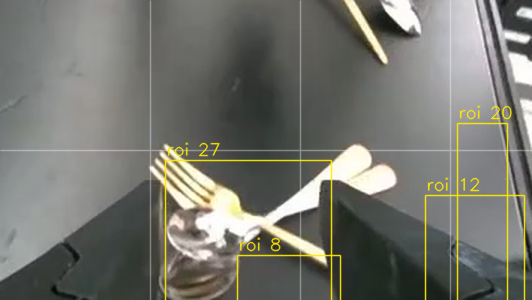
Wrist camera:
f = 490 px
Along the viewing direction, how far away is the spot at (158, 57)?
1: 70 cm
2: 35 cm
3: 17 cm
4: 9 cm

2

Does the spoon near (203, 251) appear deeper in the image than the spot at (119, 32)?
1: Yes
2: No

2

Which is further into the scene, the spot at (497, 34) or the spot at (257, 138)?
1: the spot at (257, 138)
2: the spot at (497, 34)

2

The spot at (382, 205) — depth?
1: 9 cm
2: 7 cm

1

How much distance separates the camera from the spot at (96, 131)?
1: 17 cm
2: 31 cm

2

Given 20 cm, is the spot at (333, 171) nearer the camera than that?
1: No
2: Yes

1

